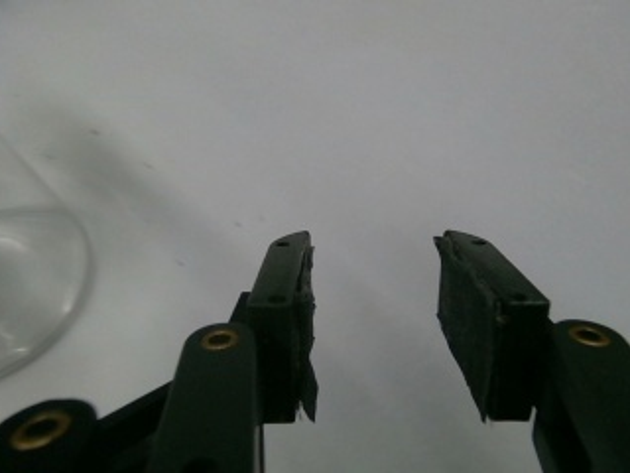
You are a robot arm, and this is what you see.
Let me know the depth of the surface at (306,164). 192 millimeters
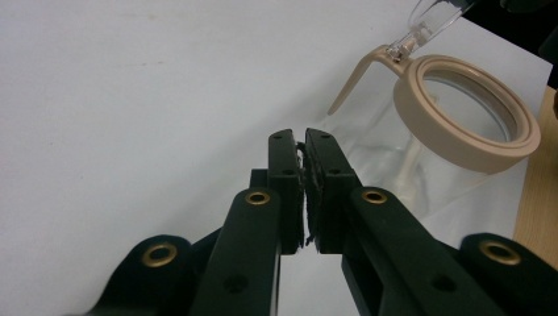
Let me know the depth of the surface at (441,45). 387 millimeters
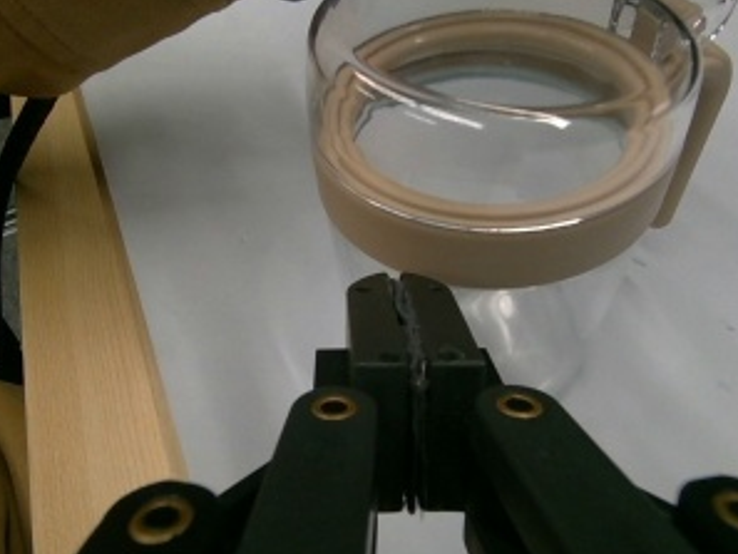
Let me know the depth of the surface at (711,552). 51 millimeters
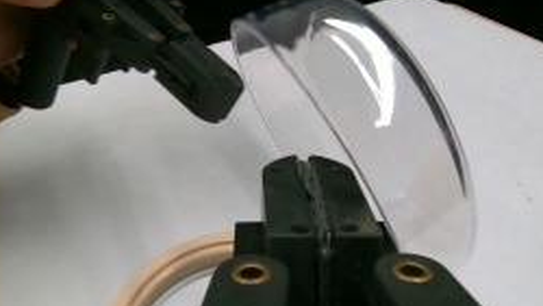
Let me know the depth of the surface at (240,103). 408 millimeters
